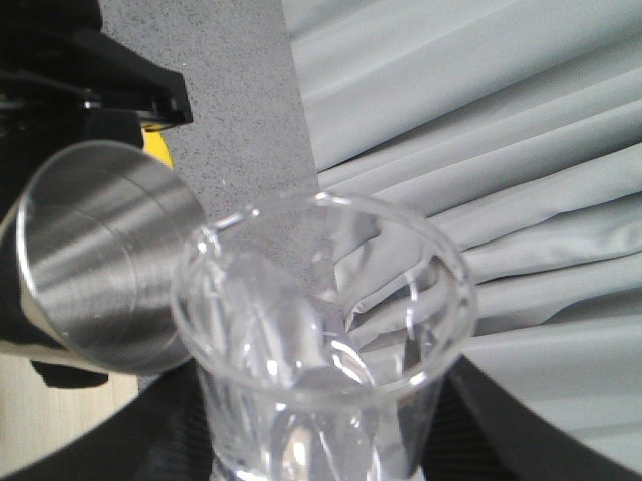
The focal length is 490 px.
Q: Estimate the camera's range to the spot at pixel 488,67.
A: around 53.8 centimeters
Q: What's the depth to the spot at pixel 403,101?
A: around 58.1 centimeters
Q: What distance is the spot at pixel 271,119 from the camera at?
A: around 56.2 centimeters
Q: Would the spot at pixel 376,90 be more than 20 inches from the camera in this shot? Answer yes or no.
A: yes
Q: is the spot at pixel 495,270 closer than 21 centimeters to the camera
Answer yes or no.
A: no
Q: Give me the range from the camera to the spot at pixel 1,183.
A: around 12.2 centimeters
